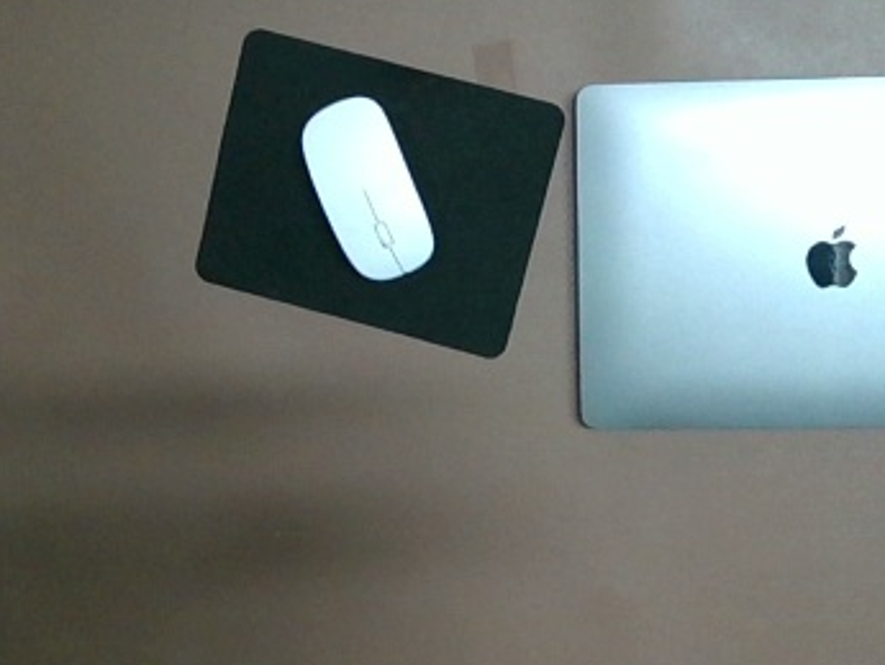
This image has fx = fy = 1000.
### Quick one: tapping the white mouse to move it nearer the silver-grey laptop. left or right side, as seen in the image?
left

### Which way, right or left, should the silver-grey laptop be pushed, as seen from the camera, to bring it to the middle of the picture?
left

